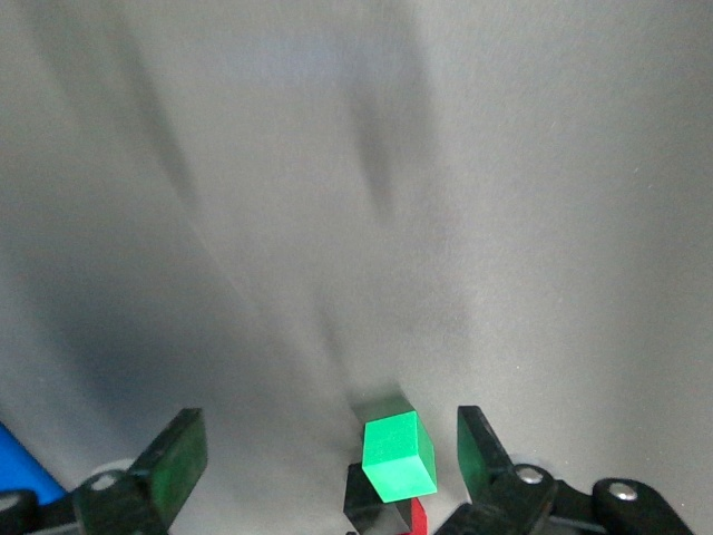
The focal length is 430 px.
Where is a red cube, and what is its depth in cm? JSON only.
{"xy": [418, 517], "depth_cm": 29.2}
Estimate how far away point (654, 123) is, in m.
0.18
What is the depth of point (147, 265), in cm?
23.6
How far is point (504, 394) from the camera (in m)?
0.26
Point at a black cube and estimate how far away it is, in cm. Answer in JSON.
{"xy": [374, 508], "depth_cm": 25.6}
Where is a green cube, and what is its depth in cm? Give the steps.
Pixel: (400, 453)
Opposite edges: (388, 415), (407, 499)
Size in the image = sqrt((407 - 388)^2 + (499 - 415)^2) = 86 px
True size ≈ 4.9 cm
Distance from the camera = focal length * true size / size in the image = 430 * 4.9 / 86 = 24.5 cm
